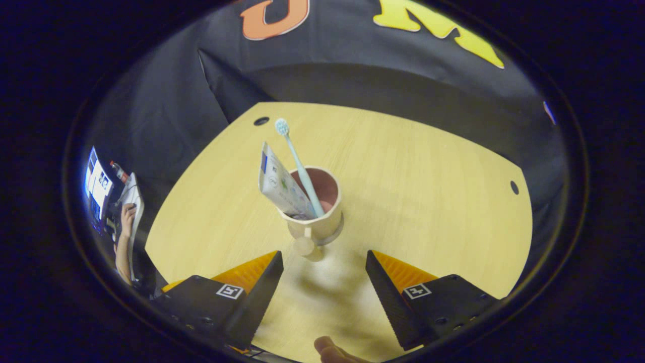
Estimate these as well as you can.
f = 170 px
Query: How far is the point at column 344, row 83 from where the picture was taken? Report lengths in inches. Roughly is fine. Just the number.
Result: 14
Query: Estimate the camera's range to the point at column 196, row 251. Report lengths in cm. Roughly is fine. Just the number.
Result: 23
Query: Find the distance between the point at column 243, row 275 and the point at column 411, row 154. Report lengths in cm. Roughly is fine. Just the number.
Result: 37
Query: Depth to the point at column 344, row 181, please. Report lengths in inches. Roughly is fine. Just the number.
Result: 11
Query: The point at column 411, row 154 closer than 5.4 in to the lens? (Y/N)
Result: N
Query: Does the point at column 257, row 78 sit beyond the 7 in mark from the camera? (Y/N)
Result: Y
